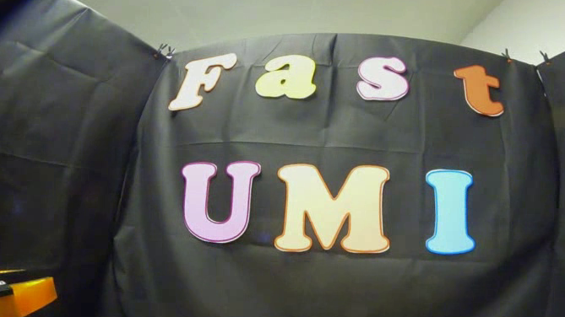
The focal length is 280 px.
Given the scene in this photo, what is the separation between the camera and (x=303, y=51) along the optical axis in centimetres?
114.9

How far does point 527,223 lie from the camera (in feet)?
2.137

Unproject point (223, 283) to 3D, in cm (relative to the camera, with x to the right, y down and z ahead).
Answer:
(-20.5, 43.6, 79.6)

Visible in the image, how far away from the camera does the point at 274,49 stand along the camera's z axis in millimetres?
1193

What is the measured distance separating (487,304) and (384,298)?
37.9 cm

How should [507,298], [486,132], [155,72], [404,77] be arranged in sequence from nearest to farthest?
[507,298] < [486,132] < [404,77] < [155,72]

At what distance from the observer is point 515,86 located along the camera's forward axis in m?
0.862

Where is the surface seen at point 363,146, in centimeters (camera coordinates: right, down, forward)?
(26.5, -5.5, 90.9)

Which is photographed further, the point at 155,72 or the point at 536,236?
the point at 155,72

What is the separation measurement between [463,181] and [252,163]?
27.68 inches

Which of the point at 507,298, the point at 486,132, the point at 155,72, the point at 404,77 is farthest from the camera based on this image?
the point at 155,72

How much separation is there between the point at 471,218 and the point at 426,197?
17.3 centimetres

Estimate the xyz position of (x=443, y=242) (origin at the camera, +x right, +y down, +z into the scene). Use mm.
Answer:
(489, 264, 705)

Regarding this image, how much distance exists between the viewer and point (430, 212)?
0.759m

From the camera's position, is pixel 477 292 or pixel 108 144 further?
pixel 108 144

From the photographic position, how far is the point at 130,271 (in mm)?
907

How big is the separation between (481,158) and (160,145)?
1.198 meters

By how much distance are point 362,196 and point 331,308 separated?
410 mm

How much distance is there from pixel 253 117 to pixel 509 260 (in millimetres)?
1065

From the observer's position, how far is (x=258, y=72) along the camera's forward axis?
1.139 metres

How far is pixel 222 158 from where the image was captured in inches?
39.02

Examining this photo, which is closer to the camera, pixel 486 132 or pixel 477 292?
pixel 477 292

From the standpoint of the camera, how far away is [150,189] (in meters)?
1.013
